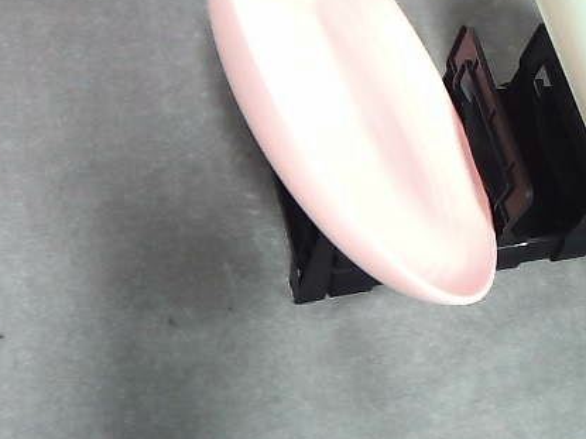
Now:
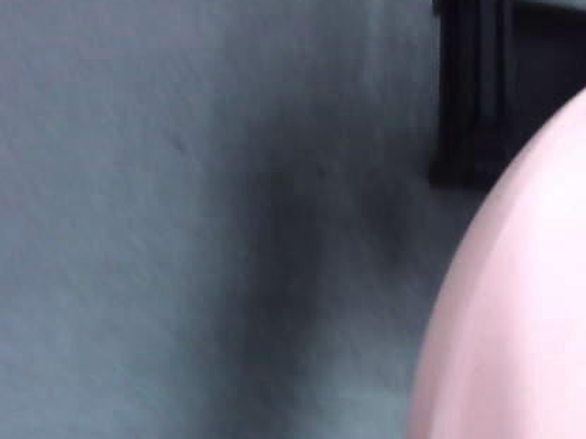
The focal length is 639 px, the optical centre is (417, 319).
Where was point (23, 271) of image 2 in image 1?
out of view
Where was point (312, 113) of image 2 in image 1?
[152, 266]
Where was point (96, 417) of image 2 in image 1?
out of view
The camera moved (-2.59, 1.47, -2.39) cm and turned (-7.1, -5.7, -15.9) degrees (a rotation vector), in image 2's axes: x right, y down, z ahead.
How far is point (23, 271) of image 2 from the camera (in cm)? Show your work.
In image 1: out of view, so can't triangulate
Depth ≈ 30.1 cm
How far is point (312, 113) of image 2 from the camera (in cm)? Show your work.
In image 1: (152, 266)
Lens distortion: small
Corrected for the turn = (152, 266) rotated by (7.1, 5.7, 15.9) degrees = (253, 127)
Shift in x = 253 - 312 = -59 px
Pixels from centre = 253 - 417 = -164 px
Depth = (focal length · move right - pixels from centre · move ahead) / shift = (639 · (-2.59) - (-164) · (-2.39)) / (-59) = (-1655.01 - 391.96) / (-59) = -2046.97 / (-59) = 34.7 cm
